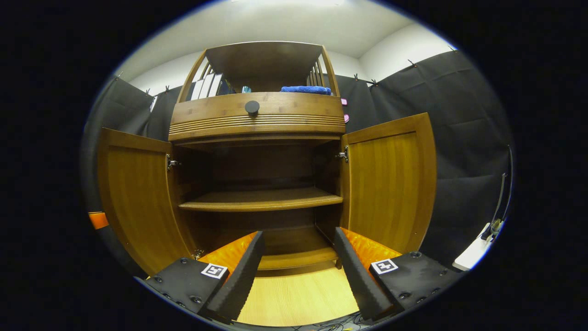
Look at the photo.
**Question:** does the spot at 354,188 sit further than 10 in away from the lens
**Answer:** Yes.

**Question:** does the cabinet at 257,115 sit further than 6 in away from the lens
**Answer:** Yes.

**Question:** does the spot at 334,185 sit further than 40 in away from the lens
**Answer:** No.

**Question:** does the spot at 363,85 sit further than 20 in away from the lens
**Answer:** Yes.

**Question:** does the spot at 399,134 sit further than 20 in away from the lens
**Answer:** No.

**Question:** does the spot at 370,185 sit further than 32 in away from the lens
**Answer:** No.

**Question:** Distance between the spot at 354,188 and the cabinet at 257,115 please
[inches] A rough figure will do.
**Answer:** 15 in.

